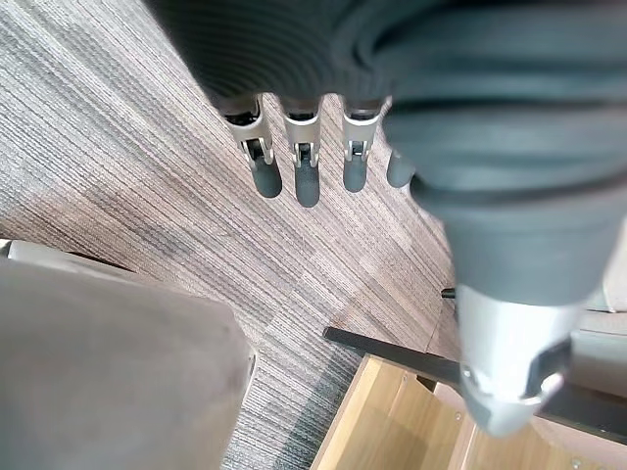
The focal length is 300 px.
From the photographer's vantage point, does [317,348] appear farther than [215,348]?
Yes

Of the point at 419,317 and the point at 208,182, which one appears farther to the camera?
the point at 419,317

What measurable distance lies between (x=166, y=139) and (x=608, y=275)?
2.274ft

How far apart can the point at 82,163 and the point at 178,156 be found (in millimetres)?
102

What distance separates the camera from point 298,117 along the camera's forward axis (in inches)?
4.80

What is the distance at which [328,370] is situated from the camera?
0.510m

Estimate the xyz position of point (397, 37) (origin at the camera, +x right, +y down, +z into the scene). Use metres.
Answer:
(0.009, -0.025, 0.036)

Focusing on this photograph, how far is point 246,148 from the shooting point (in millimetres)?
142

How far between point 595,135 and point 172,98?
18.11 inches

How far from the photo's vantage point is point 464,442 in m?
0.295

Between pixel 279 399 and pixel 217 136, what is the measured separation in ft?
1.325

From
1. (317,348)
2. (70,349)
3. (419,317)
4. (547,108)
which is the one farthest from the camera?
(419,317)

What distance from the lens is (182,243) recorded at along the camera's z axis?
38.7cm

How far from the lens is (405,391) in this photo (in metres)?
0.462

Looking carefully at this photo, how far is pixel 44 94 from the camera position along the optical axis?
319mm

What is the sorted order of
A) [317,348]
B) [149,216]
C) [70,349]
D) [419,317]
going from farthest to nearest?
1. [419,317]
2. [317,348]
3. [149,216]
4. [70,349]

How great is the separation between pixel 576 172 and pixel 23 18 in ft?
1.666

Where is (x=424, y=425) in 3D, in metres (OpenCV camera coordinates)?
(0.166, 0.293, 0.478)

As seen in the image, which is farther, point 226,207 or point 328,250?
point 328,250

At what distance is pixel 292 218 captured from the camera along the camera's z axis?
1.603ft

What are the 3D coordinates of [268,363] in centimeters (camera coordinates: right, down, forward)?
(-8.1, 18.3, 45.0)

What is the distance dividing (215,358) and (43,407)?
2.50 inches

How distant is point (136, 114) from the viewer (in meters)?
0.367
